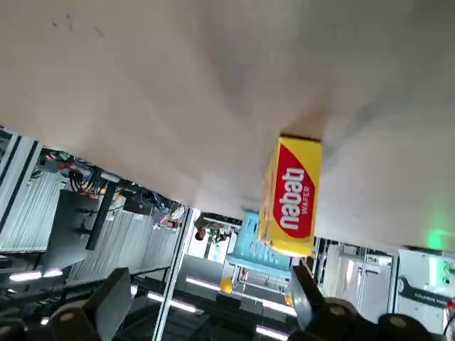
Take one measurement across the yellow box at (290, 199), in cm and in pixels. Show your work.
Real size ≈ 9.3 cm
Edges: (284, 253), (297, 138)
Size in pixels = √((297 − 284)² + (253 − 138)²) = 116 px
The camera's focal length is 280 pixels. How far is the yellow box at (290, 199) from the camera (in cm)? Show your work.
Depth = focal length × real size / size in pixels = 280 × 9.3 / 116 = 22.4 cm
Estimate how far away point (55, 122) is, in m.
0.390
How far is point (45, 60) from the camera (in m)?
0.206
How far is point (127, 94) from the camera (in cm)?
23.2
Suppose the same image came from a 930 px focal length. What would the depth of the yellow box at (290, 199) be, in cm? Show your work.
Depth = focal length × real size / size in pixels = 930 × 9.3 / 116 = 74.6 cm
